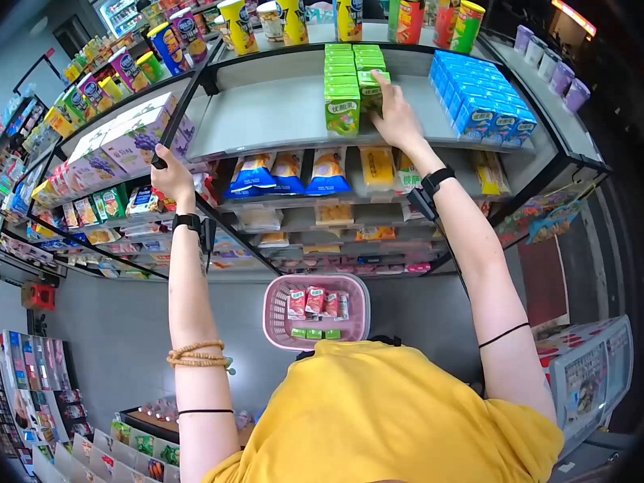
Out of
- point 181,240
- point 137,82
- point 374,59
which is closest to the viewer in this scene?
point 181,240

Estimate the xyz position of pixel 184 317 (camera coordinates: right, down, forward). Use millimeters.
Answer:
(-200, 113, 311)

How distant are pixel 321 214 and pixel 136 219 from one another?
2.076ft

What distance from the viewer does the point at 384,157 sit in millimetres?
607

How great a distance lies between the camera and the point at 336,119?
0.43 m

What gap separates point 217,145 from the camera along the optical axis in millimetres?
522

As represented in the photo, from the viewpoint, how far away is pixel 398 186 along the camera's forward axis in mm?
610

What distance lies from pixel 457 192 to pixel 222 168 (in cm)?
61.3

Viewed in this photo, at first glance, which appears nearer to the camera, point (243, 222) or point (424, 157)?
point (424, 157)

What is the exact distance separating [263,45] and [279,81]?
0.593ft

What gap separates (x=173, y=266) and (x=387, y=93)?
1.610 ft

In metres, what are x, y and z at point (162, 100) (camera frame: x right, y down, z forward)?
(-0.355, -0.315, 0.401)

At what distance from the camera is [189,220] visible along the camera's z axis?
40.9 cm

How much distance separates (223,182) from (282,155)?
7.94 inches

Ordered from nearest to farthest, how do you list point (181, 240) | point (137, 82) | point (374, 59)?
point (181, 240), point (374, 59), point (137, 82)

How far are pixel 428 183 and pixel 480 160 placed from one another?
1.370 feet

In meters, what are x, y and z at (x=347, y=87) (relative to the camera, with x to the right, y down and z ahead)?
(0.050, -0.284, 0.394)

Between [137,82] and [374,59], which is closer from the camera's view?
[374,59]

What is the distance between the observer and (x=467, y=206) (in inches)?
13.26

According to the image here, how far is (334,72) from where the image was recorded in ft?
1.36

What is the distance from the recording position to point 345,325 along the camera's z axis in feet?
3.60

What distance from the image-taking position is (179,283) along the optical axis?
13.15 inches

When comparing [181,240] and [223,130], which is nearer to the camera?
[181,240]
